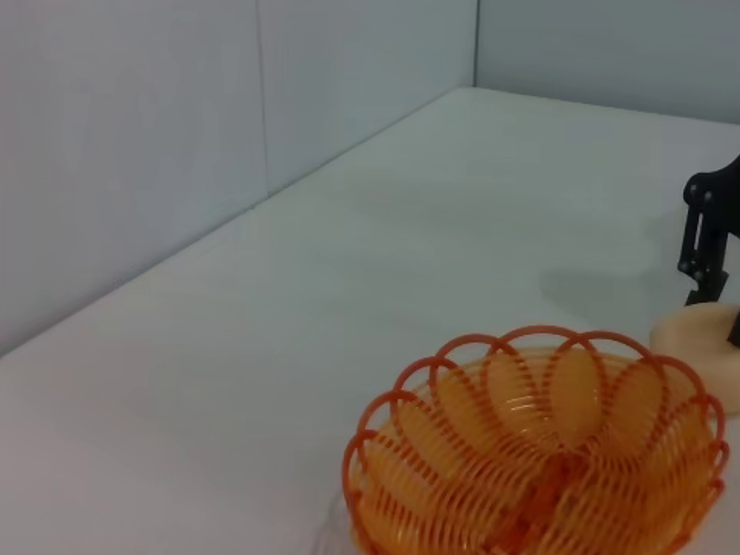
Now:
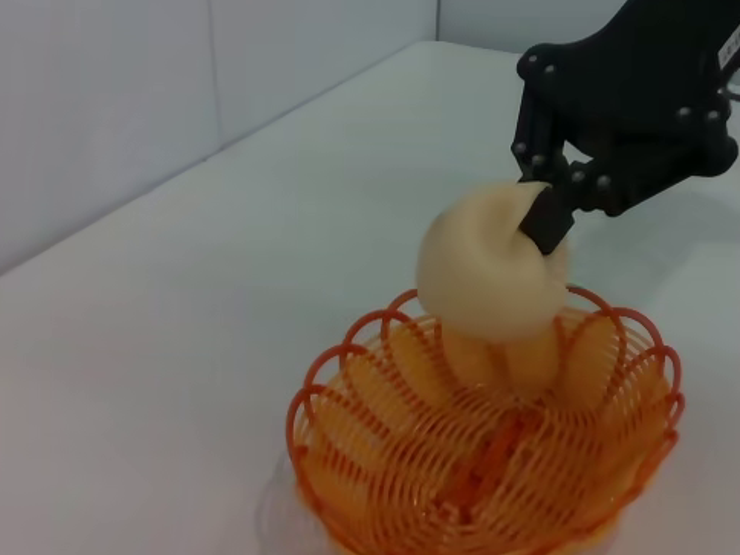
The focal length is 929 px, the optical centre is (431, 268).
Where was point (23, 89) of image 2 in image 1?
[88, 143]
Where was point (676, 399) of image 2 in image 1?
[720, 448]
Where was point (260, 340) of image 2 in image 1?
[310, 384]
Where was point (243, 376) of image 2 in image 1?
[295, 420]
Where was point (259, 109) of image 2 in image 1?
[304, 157]
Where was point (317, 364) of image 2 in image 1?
[369, 411]
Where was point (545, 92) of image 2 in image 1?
moved
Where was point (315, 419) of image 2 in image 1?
[368, 464]
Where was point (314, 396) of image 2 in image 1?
[366, 442]
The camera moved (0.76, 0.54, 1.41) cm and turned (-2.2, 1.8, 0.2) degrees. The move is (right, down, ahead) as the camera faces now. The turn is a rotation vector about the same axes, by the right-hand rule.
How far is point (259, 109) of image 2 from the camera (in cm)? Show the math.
In image 1: (304, 157)
Lens distortion: small
With the camera's turn undone = (304, 157) rotated by (2.2, -1.8, -0.2) degrees = (273, 121)
Disparity in x = 273 - 259 = 14 px
Pixels from centre = 273 - 431 = -158 px
Depth = (focal length · move right - pixels from centre · move ahead) / disparity = (929 · 0.76 - (-158) · 1.41) / 14 = (706.04 - (-222.78)) / 14 = 928.82 / 14 = 66.3 cm
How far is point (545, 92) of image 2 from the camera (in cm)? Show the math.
In image 1: it moved, so can't triangulate
Depth by eye ≈ 35.6 cm
